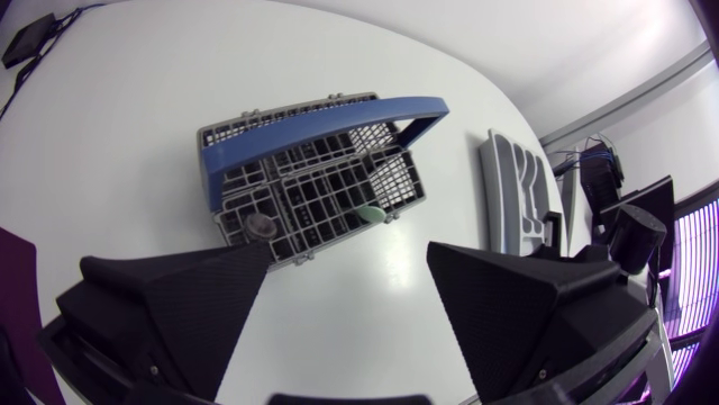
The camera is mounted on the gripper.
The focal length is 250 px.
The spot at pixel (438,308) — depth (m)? 0.386 metres
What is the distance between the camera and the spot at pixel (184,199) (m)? 0.290 metres
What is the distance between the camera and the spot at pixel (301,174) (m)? 0.236 metres
